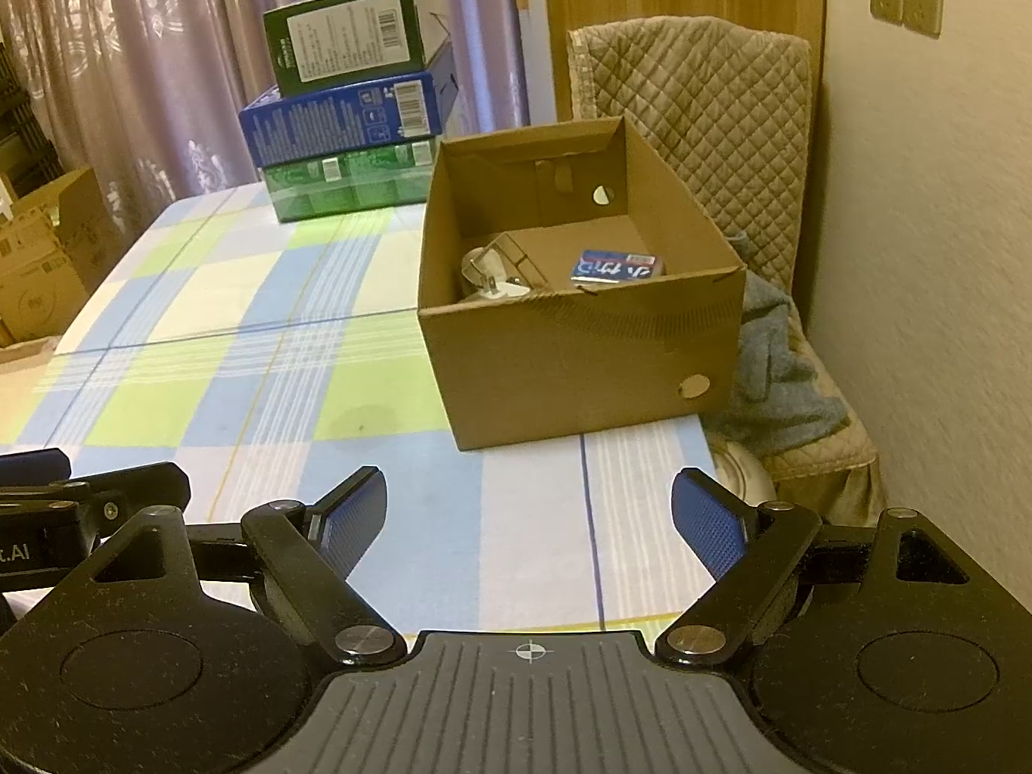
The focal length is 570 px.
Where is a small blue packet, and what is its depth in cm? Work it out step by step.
Pixel: (616, 265)
Edge pixels: (572, 269), (662, 269)
Apparent size = 662 - 572 = 90 px
True size ≈ 8.6 cm
Distance = focal length * true size / apparent size = 570 * 8.6 / 90 = 54.5 cm
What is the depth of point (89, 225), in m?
1.166
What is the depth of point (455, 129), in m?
0.818
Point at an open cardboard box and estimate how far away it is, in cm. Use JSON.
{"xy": [576, 362], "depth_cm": 37.3}
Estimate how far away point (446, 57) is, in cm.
76.7
